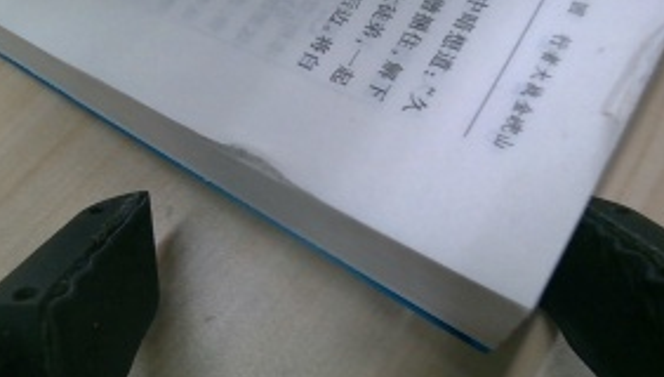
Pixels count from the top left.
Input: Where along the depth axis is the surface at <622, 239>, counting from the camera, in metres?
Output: It's about 0.075 m away.
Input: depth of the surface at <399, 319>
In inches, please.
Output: 4.2 in.
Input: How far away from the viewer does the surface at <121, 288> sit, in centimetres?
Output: It's roughly 7.8 cm from the lens.
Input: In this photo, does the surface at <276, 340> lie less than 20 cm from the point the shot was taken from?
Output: Yes
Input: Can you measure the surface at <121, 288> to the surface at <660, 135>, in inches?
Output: I get 5.0 in.
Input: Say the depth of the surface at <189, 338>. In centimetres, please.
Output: About 10.2 cm.
